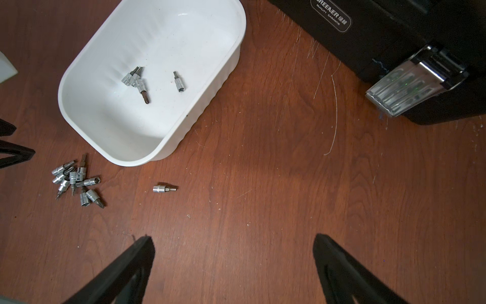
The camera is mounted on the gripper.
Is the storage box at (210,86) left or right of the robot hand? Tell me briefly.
Going by the photo, left.
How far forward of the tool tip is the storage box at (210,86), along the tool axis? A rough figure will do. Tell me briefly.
About 16 cm.
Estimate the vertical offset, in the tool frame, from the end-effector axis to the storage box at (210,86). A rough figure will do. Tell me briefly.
6 cm up relative to the gripper axis.
